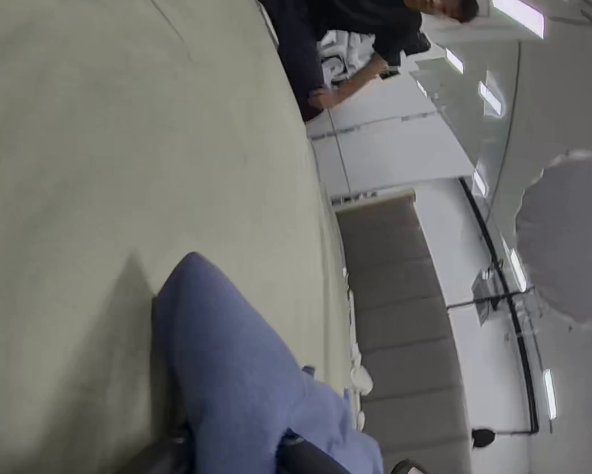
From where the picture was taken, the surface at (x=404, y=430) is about 83 cm away.
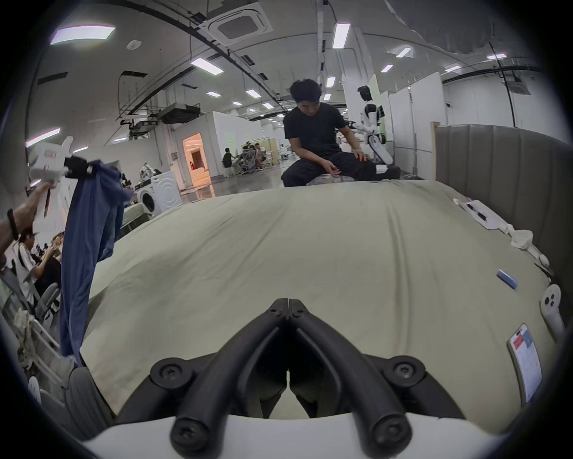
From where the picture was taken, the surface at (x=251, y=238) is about 48 cm away.
